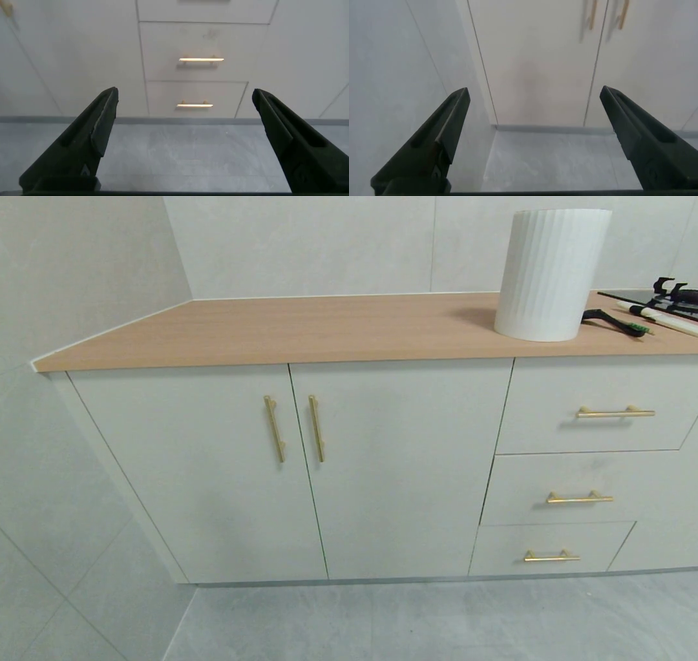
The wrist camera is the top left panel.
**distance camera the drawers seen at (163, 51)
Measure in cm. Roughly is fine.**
64 centimeters.

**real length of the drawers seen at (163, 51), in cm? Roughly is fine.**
43 centimeters.

